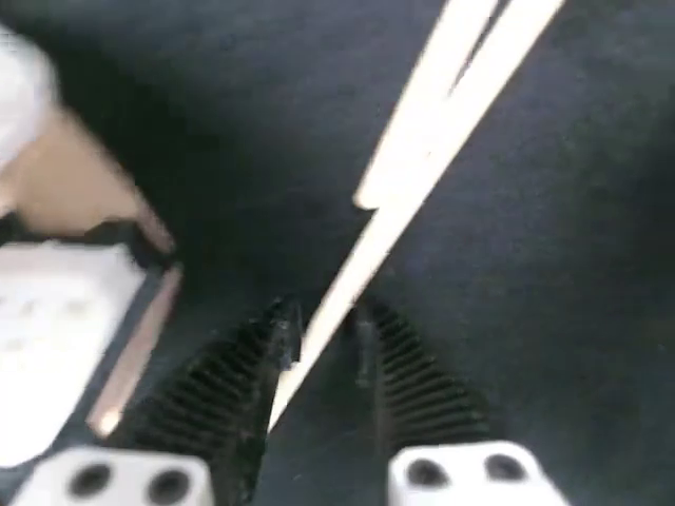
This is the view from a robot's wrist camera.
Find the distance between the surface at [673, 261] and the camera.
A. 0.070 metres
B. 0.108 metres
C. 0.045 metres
B
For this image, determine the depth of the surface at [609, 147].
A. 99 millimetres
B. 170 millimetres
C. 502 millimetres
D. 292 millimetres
A
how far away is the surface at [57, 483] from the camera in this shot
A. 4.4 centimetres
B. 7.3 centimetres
B
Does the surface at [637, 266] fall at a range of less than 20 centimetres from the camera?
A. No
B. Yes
B
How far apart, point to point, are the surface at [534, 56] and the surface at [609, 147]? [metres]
0.025 metres
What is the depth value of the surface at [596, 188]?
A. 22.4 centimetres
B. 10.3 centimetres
B
